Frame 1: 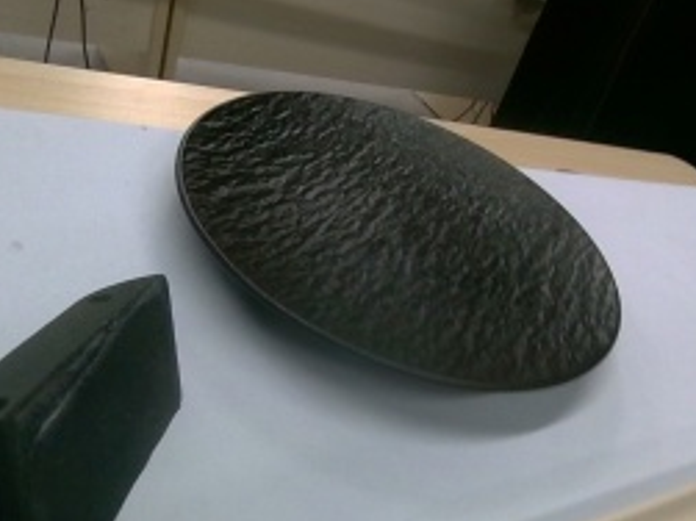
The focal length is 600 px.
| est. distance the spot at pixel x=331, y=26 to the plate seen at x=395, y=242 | 138 cm |
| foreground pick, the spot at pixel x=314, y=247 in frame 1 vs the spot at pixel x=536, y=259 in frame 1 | the spot at pixel x=314, y=247 in frame 1 |
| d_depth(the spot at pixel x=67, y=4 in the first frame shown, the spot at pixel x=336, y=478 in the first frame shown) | 106 cm |
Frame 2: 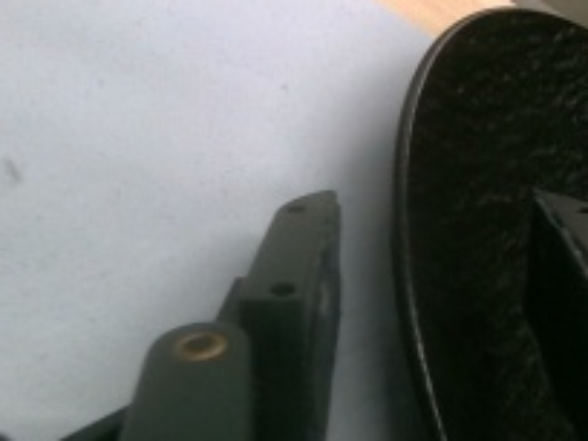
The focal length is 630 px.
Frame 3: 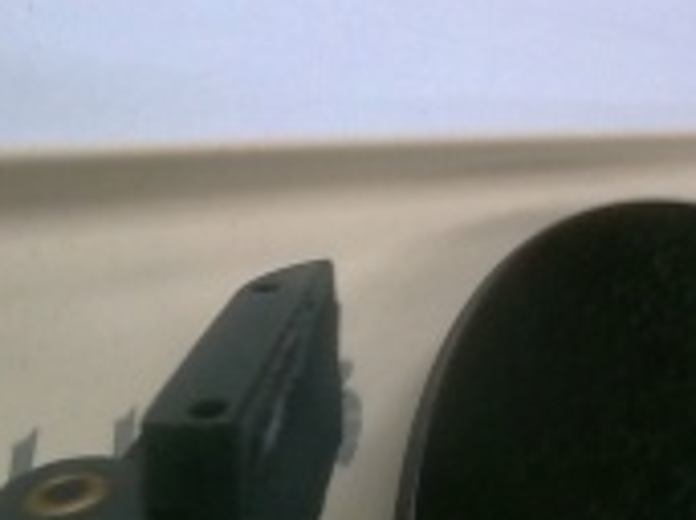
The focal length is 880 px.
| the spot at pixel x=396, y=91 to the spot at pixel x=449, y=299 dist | 6 cm |
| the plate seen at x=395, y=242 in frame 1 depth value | 27 cm |
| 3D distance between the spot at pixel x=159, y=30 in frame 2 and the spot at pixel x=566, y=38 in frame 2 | 12 cm |
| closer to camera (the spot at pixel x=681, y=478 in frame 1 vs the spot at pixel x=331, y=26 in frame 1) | the spot at pixel x=681, y=478 in frame 1 |
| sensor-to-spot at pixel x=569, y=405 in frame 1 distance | 24 cm |
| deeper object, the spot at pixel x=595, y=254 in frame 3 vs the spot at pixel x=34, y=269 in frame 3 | the spot at pixel x=595, y=254 in frame 3 |
